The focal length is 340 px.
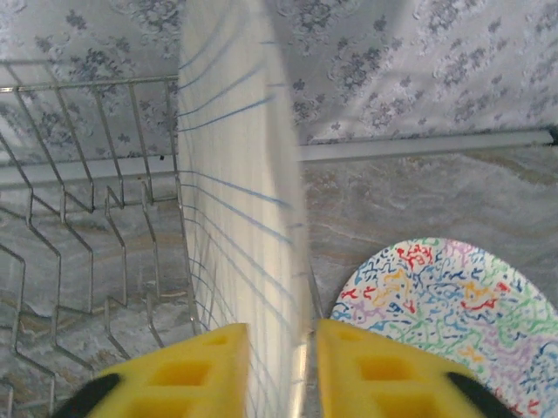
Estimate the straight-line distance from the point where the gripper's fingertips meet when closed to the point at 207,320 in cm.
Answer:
19.6

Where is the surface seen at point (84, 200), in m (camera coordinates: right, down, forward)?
(-0.189, -0.008, 0.326)

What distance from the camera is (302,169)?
380mm

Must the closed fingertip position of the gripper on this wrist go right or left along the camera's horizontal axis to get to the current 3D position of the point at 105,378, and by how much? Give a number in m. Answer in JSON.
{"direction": "left", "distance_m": 0.034}

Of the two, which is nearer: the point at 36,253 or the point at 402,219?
the point at 36,253

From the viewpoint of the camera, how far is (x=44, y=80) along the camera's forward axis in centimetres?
26.8

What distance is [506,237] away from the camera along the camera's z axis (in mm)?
383

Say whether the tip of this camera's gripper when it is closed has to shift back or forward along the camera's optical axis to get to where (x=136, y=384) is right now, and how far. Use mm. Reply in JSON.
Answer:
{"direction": "back", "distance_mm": 32}

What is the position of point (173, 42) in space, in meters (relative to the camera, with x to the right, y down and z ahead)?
(-0.082, -0.129, 0.260)

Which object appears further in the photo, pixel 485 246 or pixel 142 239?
pixel 485 246

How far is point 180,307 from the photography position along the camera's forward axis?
0.298m

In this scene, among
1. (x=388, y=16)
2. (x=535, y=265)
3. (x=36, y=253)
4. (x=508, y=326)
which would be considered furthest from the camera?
(x=535, y=265)

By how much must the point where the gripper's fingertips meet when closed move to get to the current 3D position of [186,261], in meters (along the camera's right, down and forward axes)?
(-0.087, 0.013, 0.219)

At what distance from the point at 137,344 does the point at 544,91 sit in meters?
0.532

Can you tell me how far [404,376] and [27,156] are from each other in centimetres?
39.2

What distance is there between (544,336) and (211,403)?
0.395 m

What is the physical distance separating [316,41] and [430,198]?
0.219m

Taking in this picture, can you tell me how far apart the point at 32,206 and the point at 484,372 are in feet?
1.461

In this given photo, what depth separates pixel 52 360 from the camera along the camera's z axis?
266mm

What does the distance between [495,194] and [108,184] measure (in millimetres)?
437

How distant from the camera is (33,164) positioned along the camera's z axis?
13.17 inches

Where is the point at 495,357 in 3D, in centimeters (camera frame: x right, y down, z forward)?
(20.1, 13.9, 31.5)

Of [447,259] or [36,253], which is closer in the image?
[36,253]

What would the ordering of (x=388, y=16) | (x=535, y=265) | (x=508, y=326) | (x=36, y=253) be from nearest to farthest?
(x=388, y=16), (x=36, y=253), (x=508, y=326), (x=535, y=265)

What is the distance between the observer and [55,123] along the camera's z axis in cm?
30.9

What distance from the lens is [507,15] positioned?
300 mm

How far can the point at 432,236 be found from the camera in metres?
0.368
